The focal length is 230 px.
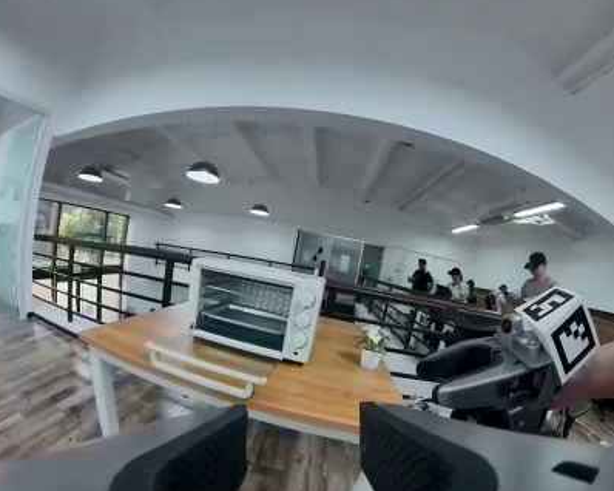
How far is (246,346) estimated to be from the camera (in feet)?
2.151

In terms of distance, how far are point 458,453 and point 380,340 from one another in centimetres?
75.9

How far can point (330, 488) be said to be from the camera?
0.775 m

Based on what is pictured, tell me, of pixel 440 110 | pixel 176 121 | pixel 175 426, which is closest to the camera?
pixel 175 426

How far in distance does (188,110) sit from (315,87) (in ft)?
3.406

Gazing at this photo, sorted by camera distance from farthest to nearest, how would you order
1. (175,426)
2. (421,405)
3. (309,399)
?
(421,405) → (309,399) → (175,426)

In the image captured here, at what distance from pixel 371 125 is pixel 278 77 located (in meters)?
0.800

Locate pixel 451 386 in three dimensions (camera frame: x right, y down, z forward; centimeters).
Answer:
(14.5, 13.3, 18.0)

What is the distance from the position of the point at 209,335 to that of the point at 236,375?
0.283 m

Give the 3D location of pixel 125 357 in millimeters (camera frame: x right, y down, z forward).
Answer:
(-510, 292, 495)

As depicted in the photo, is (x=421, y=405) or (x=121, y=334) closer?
(x=121, y=334)

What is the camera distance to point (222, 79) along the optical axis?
1.723m

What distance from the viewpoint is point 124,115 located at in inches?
71.39

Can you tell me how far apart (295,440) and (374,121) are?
7.313ft

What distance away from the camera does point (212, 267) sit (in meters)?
0.707

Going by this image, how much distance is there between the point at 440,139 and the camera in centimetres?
158.9

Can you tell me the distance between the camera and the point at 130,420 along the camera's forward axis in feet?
3.062

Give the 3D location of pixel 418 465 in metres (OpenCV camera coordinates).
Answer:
(0.039, 0.072, 0.053)

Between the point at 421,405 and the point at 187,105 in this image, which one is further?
the point at 187,105

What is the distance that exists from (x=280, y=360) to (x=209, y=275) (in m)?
0.377

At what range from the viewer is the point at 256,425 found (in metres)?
1.199

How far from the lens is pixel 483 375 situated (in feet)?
0.585

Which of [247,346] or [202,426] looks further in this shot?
[247,346]
